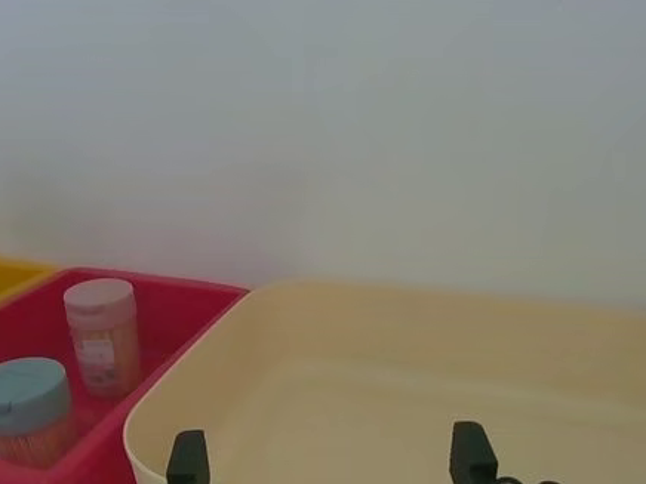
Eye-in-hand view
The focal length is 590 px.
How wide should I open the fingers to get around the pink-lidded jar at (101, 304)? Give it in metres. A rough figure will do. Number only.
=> 0.05
